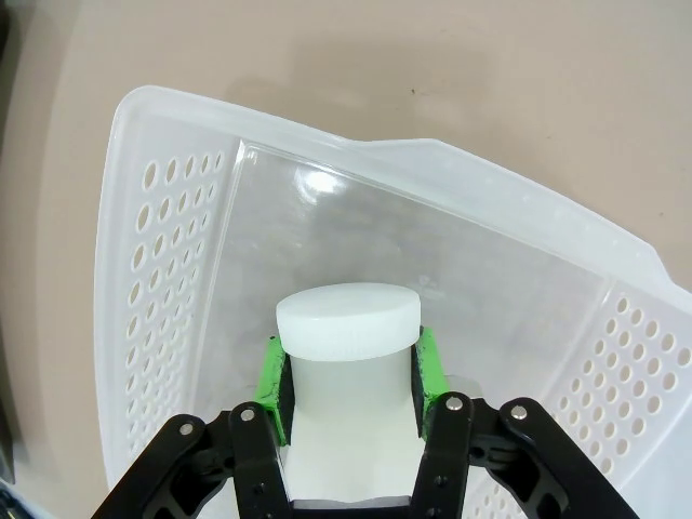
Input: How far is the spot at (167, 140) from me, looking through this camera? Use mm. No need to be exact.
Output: 91
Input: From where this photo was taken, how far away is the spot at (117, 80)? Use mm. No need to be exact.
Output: 137
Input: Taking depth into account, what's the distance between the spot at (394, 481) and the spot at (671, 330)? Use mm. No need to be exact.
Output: 131
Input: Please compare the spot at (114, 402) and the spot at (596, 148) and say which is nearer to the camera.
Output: spot at (114, 402)
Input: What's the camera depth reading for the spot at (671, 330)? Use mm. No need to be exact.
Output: 121
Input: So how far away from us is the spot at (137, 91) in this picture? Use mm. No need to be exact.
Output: 71
